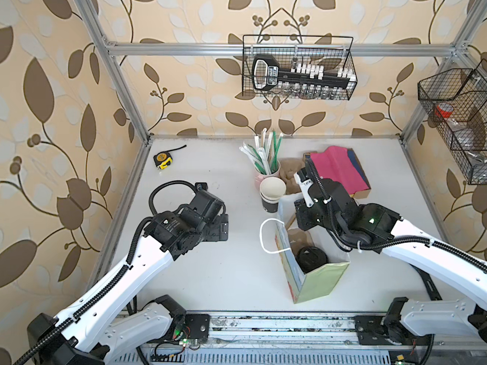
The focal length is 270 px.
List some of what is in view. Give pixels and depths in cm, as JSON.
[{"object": "pink cup with straws", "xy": [266, 164], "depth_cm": 89.1}]
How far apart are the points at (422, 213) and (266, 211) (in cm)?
56.3
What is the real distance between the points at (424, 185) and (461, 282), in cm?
77.8
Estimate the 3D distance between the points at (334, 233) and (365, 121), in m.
0.79
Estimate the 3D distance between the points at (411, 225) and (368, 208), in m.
0.08
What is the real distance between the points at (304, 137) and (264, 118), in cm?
21.2
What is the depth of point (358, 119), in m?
1.19
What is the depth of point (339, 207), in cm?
53.0
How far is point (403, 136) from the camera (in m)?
1.24
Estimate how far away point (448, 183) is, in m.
1.00
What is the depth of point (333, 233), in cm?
54.7
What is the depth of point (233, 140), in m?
1.22
